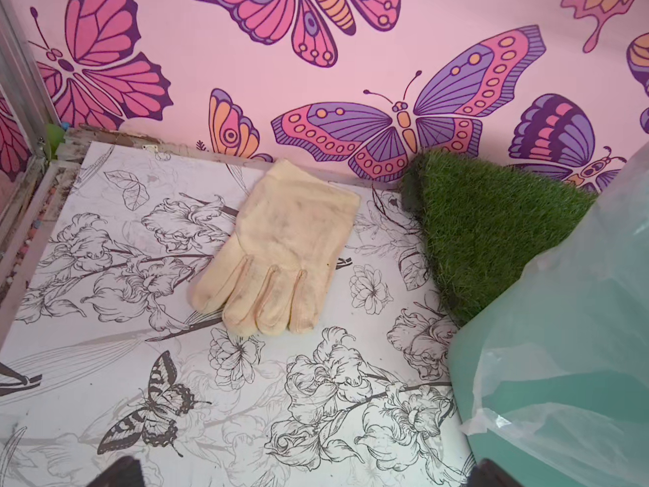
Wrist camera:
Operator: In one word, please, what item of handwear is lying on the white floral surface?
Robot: Glove
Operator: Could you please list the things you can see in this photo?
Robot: There is a cream glove, a piece of artificial grass, a pale green object with clear plastic over it, a floral-patterned surface and a pink butterfly-patterned backdrop.
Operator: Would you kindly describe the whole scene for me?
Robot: A cream-coloured glove with some dark smudges lies on a white surface printed with black and grey flowers and a butterfly. To the right are a piece of green artificial grass and a large pale green object with clear plastic over it. Behind them is a pink backdrop decorated with purple, pink and orange butterflies.
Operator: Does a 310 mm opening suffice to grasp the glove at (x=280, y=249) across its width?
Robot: yes
